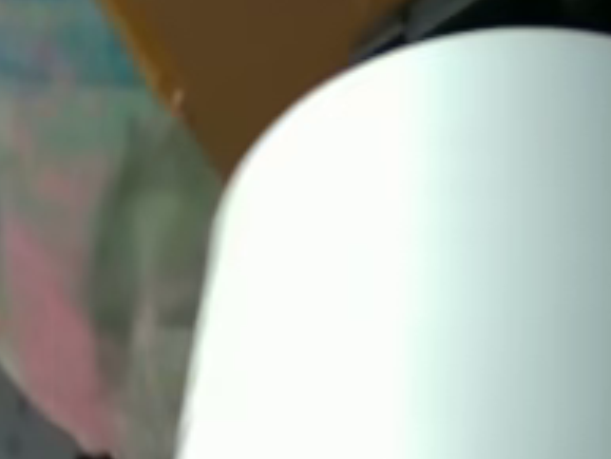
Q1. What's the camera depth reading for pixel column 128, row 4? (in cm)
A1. 95.5

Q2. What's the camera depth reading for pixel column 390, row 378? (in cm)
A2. 8.3

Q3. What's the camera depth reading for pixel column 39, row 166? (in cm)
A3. 111.0

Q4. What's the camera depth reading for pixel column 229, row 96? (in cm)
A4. 96.7

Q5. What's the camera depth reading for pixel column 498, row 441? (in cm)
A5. 7.7

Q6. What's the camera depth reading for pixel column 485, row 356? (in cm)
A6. 8.1

